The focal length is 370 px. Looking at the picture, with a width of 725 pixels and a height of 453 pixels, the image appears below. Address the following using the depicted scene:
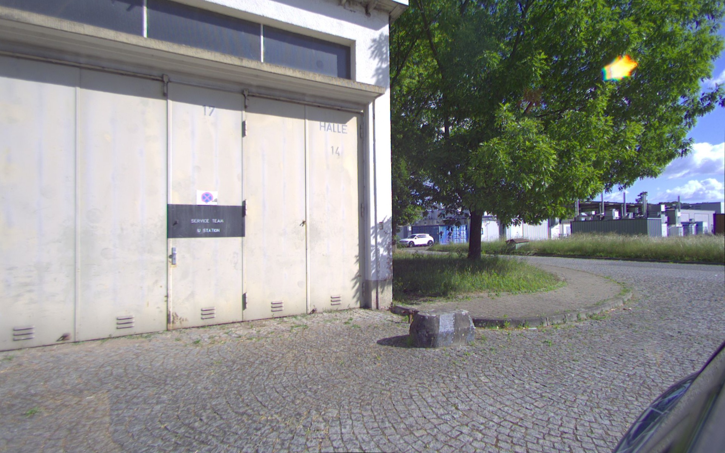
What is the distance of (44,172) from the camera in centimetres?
481

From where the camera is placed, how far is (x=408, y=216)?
25.9 metres

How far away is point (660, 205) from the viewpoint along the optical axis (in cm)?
7753

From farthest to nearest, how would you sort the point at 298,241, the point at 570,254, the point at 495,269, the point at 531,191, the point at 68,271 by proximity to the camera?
the point at 570,254
the point at 495,269
the point at 531,191
the point at 298,241
the point at 68,271

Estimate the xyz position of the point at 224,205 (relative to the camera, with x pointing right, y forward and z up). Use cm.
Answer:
(-208, 585, 26)

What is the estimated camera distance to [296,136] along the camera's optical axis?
6438mm

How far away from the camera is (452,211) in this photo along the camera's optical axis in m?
13.2

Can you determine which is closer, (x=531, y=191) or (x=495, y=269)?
(x=531, y=191)

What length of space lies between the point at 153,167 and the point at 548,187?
690cm

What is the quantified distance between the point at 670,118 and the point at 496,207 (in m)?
6.11

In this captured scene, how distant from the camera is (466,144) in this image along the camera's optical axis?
9265 millimetres

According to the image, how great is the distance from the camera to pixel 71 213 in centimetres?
494

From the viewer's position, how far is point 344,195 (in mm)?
6855

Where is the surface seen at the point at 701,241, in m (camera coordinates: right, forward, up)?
(18.61, 20.27, -1.03)

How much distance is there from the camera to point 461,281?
8.48m

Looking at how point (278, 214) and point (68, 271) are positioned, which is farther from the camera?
point (278, 214)

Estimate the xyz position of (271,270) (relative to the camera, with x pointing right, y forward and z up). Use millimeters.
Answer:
(-1413, 6159, -759)

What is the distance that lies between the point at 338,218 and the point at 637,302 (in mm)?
6948

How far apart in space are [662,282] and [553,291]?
5220mm

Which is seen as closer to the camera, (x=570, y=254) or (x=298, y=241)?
(x=298, y=241)

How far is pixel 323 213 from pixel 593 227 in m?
33.0

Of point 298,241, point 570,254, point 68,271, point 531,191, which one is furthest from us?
point 570,254

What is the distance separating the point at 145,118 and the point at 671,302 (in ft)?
34.6
